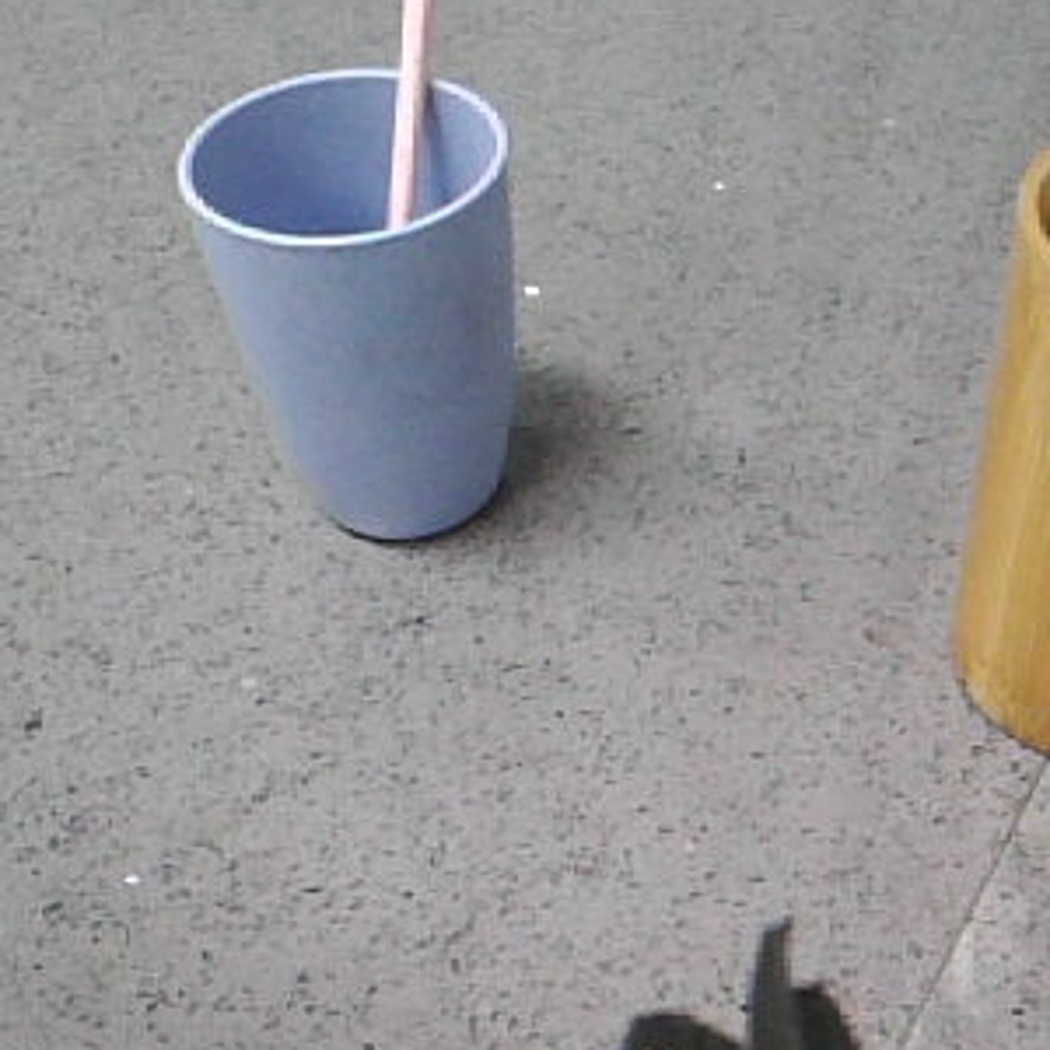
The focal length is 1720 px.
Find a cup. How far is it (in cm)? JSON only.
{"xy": [372, 330], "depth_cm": 41.2}
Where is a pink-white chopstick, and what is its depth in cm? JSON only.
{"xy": [411, 15], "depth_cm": 43.1}
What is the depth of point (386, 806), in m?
0.42
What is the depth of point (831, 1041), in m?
0.11
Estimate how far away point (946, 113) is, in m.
0.63
